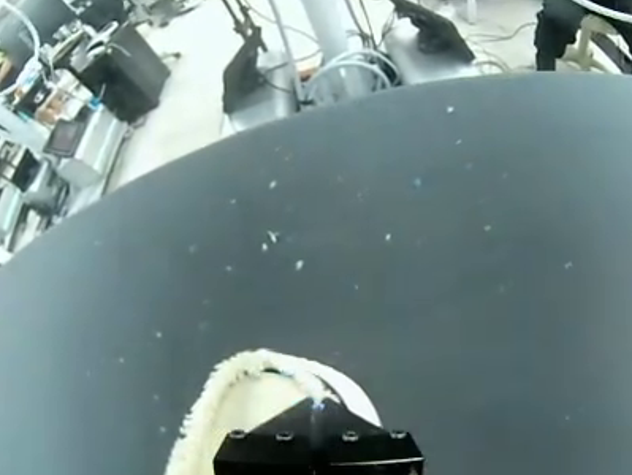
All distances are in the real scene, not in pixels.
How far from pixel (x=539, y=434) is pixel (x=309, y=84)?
~36.2 inches

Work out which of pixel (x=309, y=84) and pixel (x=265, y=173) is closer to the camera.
pixel (x=265, y=173)

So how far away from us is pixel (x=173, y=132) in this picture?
~63.1 inches

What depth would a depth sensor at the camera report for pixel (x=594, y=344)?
~4.4 inches

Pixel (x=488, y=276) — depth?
~5.7 inches

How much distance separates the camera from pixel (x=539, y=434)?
~4.1 inches

